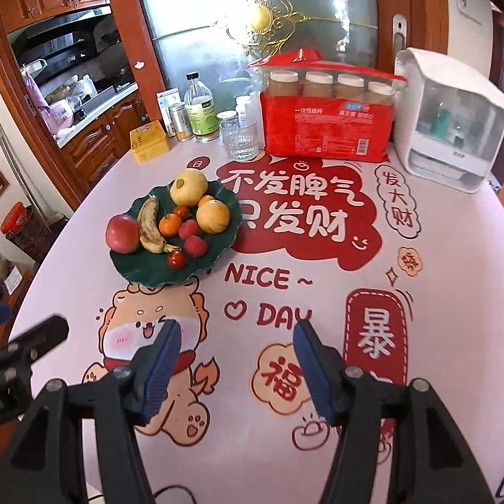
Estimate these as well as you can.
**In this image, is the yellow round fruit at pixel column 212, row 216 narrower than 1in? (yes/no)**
No.

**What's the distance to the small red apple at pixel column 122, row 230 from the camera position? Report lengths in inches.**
I'd say 14.1in.

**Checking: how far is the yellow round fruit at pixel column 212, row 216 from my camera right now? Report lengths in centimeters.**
36.7cm.

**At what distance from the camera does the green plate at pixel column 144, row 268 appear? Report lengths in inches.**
Estimated at 14.7in.

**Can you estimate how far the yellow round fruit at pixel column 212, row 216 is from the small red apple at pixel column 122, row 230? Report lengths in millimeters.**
About 149mm, straight-line.

